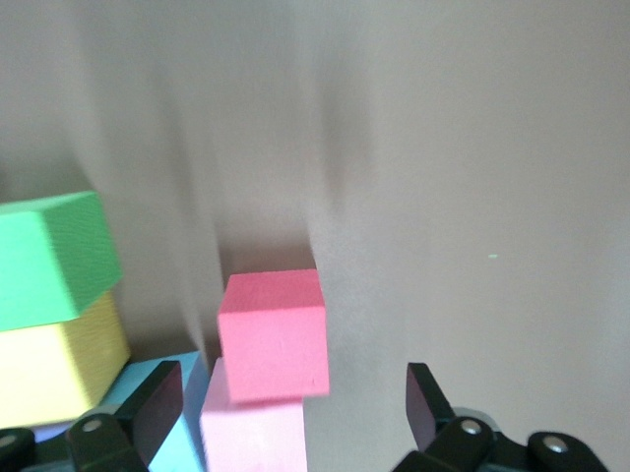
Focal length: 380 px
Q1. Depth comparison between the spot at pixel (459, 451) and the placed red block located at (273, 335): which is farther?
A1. the placed red block located at (273, 335)

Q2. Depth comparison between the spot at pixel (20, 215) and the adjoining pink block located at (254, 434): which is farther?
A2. the adjoining pink block located at (254, 434)

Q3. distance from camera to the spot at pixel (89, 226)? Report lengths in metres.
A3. 0.225 metres

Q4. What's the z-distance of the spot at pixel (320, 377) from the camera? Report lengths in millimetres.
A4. 203 millimetres

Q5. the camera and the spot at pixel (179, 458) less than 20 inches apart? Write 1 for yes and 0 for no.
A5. 1

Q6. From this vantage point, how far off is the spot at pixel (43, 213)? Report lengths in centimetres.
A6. 18.8 centimetres

